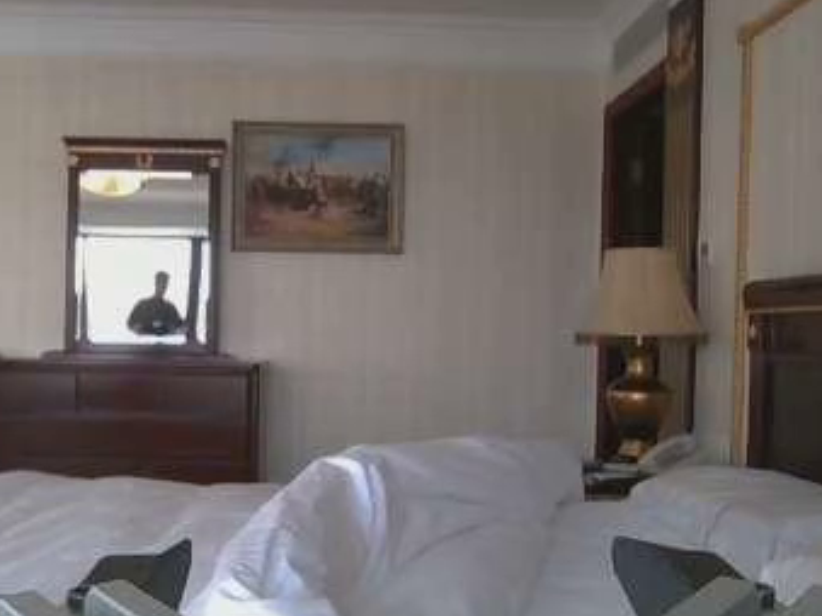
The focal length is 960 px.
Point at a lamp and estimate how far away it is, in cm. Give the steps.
Position in the image: (641, 304)
Opposite edges: (613, 420), (665, 251)
Span in the image = sqrt((665 - 613)^2 + (420 - 251)^2) = 177 px
Physical span ≈ 58.7 cm
Distance from the camera = focal length * physical span / span in the image = 960 * 58.7 / 177 = 318.4 cm
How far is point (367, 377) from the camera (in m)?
4.486
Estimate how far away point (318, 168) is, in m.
4.468
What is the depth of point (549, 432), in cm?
446.7
